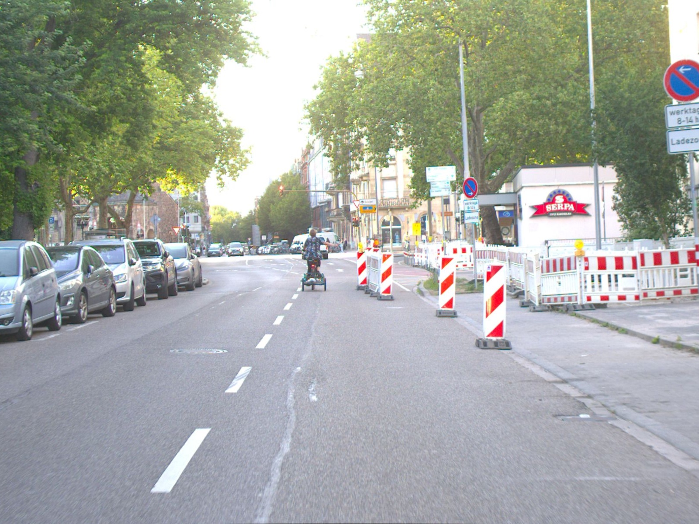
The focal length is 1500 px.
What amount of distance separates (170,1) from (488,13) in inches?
1094

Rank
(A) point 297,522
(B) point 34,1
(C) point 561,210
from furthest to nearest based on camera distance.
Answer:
(C) point 561,210, (B) point 34,1, (A) point 297,522

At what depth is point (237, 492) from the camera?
29.4ft

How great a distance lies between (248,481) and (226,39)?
1466 inches

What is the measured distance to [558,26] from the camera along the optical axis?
2903 inches

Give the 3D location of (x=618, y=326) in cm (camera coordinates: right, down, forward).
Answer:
(434, 104, 2417)

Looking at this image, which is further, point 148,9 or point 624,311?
point 148,9

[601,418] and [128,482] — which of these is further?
[601,418]

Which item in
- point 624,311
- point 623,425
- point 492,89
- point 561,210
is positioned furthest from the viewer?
point 492,89

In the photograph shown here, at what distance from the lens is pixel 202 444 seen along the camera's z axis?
11012 millimetres

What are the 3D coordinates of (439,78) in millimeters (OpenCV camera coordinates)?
(4507, -9097, 74809)

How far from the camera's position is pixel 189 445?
11111mm

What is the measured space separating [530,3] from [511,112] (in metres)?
6.04

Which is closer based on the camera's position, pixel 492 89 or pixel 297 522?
pixel 297 522

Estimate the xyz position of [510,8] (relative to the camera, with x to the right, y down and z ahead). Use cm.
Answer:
(805, -1264, 7509)

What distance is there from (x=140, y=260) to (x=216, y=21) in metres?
13.5

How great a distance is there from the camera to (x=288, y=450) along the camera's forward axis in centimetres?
1076

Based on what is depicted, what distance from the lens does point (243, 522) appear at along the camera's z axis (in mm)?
8043

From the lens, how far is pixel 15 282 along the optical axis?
928 inches

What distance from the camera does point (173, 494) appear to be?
29.1ft

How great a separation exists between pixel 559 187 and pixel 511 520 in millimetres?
60535

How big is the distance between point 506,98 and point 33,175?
3352 centimetres

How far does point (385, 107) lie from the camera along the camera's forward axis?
7584 centimetres
